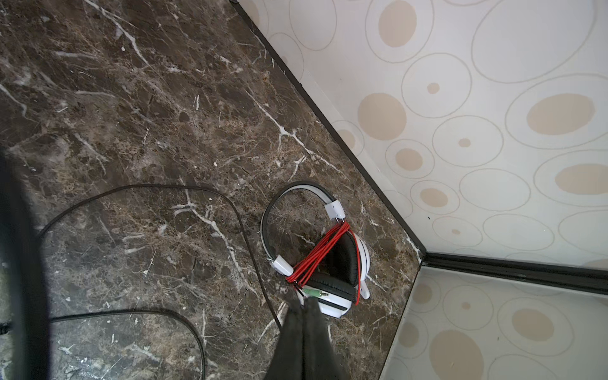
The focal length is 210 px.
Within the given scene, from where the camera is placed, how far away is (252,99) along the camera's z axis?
0.417 m

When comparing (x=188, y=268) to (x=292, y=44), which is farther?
(x=292, y=44)

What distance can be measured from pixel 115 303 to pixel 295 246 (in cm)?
27.0

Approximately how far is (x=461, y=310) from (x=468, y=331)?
0.155 ft

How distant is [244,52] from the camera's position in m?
0.424

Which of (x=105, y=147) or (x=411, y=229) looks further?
(x=411, y=229)

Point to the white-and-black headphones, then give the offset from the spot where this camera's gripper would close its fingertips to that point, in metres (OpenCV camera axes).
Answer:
[316, 250], offset (0.025, 0.061, 0.304)

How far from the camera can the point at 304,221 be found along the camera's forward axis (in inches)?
17.07

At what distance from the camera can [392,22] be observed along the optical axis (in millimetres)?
331

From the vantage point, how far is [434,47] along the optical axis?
0.319m

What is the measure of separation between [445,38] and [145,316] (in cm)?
55.6

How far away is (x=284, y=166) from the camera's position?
0.429 meters

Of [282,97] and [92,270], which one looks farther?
[282,97]

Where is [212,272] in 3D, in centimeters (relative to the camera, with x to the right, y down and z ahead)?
(-14.6, 12.7, 33.9)

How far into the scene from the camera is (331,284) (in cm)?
33.4

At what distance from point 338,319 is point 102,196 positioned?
444 millimetres

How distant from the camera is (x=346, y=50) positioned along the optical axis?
399 mm

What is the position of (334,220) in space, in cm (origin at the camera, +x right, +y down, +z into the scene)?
(6.9, 6.9, 46.7)
